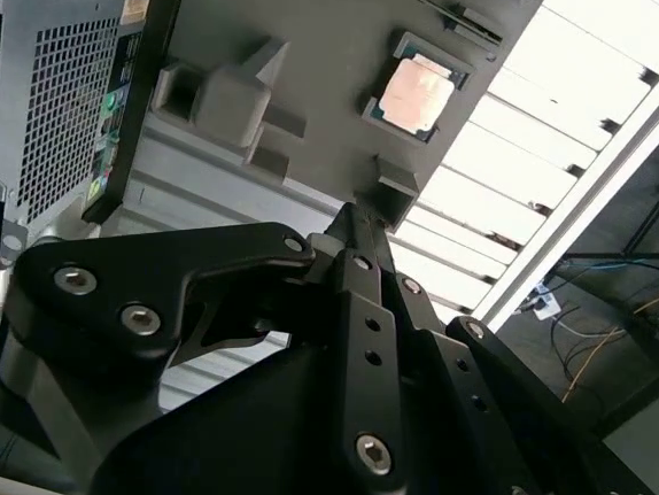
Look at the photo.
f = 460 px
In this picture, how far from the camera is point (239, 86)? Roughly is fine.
0.20 m
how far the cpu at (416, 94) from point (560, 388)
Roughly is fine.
1.65 m
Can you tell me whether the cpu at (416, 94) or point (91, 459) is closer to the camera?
Point (91, 459)
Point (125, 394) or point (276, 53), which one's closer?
Point (125, 394)
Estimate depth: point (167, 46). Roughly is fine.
0.32 m
